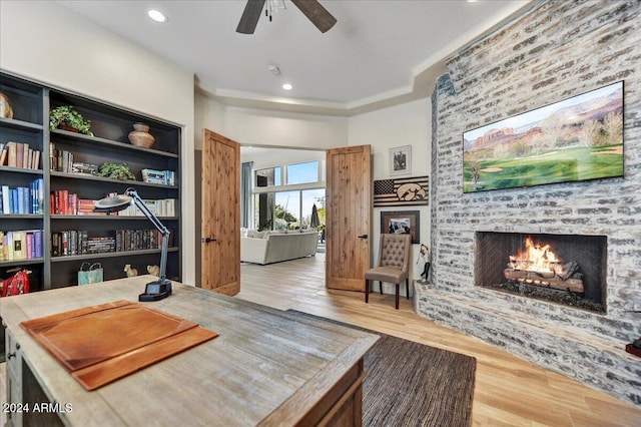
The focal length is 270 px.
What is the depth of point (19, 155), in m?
2.271
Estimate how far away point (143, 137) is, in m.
3.068
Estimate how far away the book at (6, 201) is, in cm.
221.5
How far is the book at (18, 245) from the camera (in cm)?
225.4
